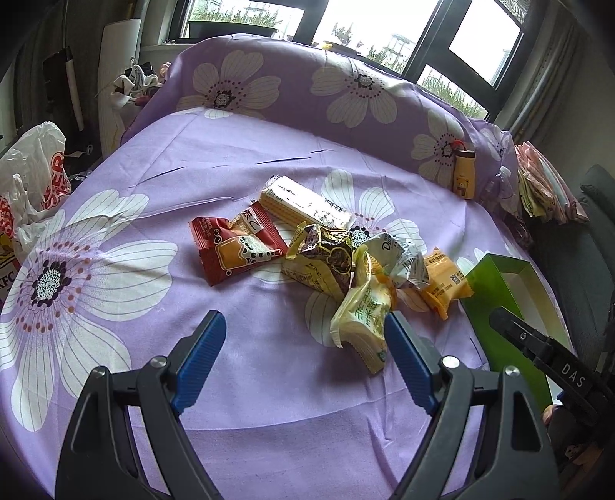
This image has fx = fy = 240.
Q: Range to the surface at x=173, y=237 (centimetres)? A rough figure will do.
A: 19 centimeters
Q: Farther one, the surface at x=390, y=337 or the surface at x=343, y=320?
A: the surface at x=343, y=320
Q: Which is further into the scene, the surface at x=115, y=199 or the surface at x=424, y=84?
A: the surface at x=424, y=84
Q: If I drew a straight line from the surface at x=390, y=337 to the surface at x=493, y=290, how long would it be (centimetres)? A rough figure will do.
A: 21 centimeters
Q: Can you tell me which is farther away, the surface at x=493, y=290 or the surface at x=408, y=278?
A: the surface at x=493, y=290
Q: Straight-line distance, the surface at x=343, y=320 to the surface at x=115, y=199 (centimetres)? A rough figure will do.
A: 25 centimeters
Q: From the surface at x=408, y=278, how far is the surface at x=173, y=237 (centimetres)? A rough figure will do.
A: 21 centimeters
